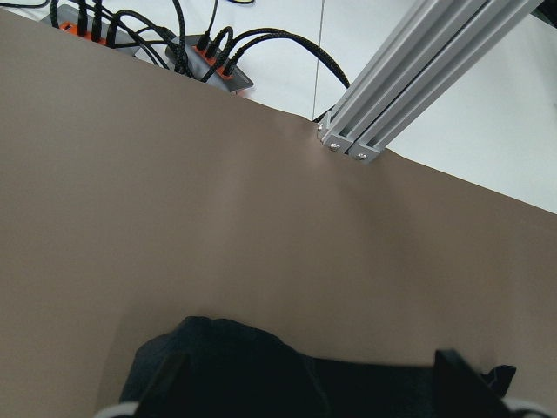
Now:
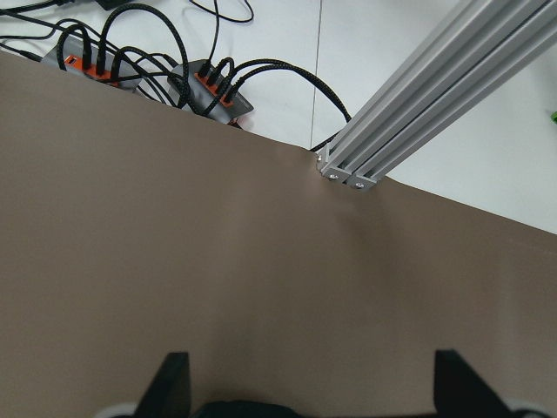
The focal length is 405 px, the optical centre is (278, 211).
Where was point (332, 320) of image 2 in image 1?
[332, 289]
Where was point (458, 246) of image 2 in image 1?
[465, 223]
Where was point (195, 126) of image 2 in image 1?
[191, 90]
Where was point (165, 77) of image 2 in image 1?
[163, 47]
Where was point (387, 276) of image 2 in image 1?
[391, 249]
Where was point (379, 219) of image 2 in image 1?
[382, 192]
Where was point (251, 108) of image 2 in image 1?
[250, 83]
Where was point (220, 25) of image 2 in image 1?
[220, 1]
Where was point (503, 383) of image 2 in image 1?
[515, 364]
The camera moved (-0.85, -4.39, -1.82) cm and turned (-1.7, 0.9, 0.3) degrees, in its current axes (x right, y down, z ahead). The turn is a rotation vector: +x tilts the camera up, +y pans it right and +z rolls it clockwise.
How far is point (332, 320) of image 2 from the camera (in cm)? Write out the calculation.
Same point in image 1: (332, 289)
Lens distortion: small
With the camera's turn undone = (332, 289) rotated by (1.7, -0.9, -0.3) degrees = (326, 276)
Parallax in y = 276 − 320 = -44 px
Pixels from centre = 276 − 211 = 65 px
Depth = (focal length × move down − pixels from centre × move ahead) ÷ parallax = (405 × (-4.39) − 65 × (-1.82)) ÷ (-44) = (-1777.95 − (-118.3)) ÷ (-44) = -1659.65 ÷ (-44) = 37.7 cm
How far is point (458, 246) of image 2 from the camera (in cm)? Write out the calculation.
Same point in image 1: (465, 223)
Lens distortion: small
With the camera's turn undone = (465, 223) rotated by (1.7, -0.9, -0.3) degrees = (457, 210)
Parallax in y = 210 − 246 = -36 px
Pixels from centre = 210 − 211 = -1 px
Depth = (focal length × move down − pixels from centre × move ahead) ÷ parallax = (405 × (-4.39) − (-1) × (-1.82)) ÷ (-36) = (-1777.95 − 1.82) ÷ (-36) = -1779.77 ÷ (-36) = 49.4 cm
